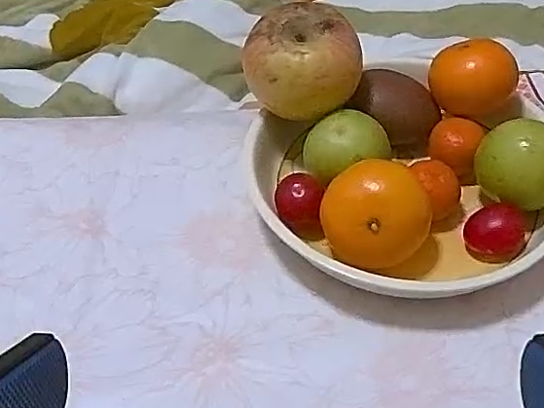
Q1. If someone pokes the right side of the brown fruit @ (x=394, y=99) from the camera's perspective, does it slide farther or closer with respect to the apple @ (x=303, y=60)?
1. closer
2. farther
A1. 1

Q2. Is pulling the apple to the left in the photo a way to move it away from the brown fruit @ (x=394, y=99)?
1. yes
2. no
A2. 1

